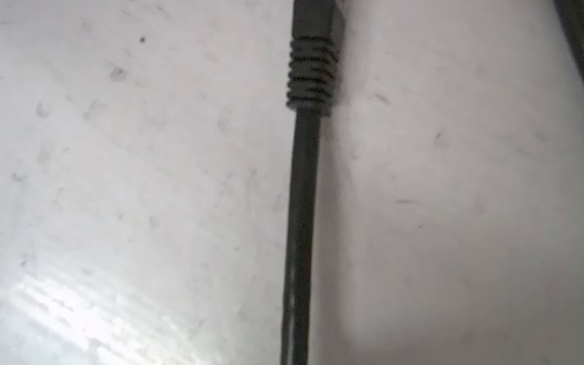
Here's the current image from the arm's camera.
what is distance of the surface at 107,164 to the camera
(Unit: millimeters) Around 110 mm.
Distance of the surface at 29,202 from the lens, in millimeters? That's 113 mm.
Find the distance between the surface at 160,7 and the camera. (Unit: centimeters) About 10.9 cm from the camera.
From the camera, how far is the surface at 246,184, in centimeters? Its depth is about 10.8 cm.
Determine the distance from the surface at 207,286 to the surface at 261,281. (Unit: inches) 0.5 in or so.
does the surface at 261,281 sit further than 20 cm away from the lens no
